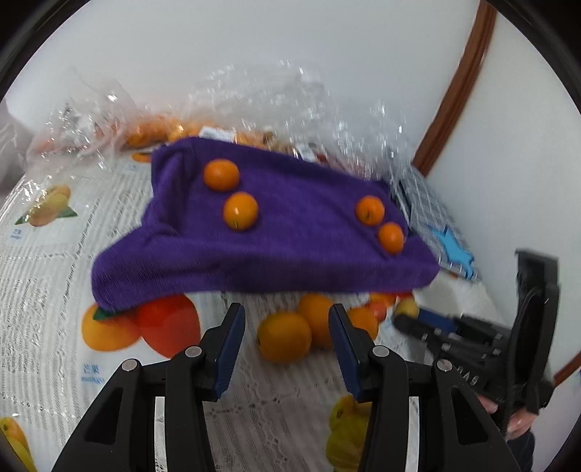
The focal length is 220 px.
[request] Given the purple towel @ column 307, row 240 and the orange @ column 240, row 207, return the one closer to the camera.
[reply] the orange
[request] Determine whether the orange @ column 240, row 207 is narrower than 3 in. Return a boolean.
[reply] true
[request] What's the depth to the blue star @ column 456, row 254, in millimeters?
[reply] 358 mm
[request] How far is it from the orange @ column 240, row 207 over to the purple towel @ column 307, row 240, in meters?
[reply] 0.080 m
